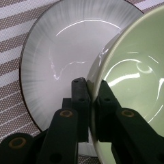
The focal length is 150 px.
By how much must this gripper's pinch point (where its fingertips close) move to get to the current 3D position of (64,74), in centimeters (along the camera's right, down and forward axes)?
(-2.4, -1.7, 6.1)

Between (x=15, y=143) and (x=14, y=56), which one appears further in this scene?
(x=14, y=56)

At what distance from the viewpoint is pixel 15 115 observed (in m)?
0.162

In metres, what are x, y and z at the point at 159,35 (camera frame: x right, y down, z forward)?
(0.070, -0.043, 0.139)

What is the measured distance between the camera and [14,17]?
0.161 m

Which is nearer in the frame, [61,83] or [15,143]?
[15,143]

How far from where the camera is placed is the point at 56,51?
0.171 meters

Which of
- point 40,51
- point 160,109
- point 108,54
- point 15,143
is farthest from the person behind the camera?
point 160,109

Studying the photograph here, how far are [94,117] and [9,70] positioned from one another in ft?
0.393

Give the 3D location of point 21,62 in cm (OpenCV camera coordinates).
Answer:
(-5.6, -1.8, 13.4)

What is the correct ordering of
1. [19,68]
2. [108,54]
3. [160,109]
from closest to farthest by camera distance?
[108,54], [19,68], [160,109]

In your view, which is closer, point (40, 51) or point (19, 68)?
point (19, 68)

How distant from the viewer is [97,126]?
0.081 metres

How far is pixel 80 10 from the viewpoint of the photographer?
0.550ft

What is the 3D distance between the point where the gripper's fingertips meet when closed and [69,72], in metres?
0.068

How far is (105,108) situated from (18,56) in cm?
12.7

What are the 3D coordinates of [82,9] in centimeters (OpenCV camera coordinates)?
(0.0, -8.2, 16.7)

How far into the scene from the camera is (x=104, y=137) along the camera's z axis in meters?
0.081

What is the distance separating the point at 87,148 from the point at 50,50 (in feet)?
0.383

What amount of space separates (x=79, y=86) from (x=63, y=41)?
0.309ft

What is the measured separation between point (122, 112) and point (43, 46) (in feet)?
0.385

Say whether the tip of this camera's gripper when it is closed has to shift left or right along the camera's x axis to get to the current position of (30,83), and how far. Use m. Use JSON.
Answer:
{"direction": "left", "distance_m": 0.055}

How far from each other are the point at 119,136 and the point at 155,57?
0.432 feet

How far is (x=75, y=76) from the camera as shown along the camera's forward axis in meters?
0.179

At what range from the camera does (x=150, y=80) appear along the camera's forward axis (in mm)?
180

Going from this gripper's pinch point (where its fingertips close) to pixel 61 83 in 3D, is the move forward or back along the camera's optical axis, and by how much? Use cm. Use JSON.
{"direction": "forward", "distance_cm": 5.9}

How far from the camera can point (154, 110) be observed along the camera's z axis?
18.3 cm
